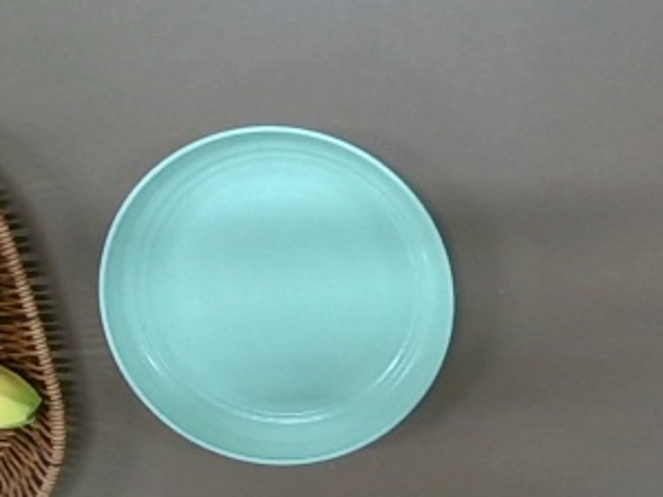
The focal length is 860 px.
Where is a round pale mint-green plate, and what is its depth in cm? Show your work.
Location: (279, 275)
Edges: (100, 294), (451, 294)
Apparent size = 451 − 100 = 351 px
Actual size ≈ 19.7 cm
Depth = focal length × actual size ÷ apparent size = 860 × 19.7 ÷ 351 = 48.3 cm
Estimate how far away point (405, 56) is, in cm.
46.7
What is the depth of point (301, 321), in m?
0.503
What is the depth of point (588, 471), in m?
0.532
